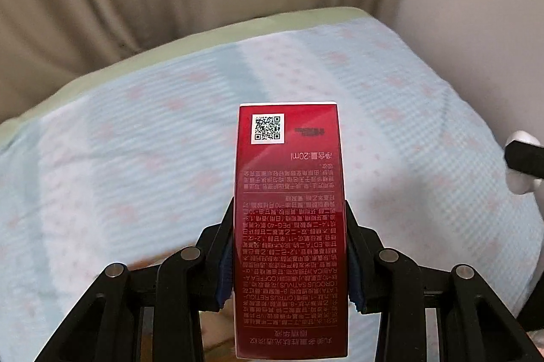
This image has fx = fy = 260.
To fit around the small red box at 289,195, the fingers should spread 3.9 centimetres.
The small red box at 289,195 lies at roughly 9.0 centimetres from the camera.
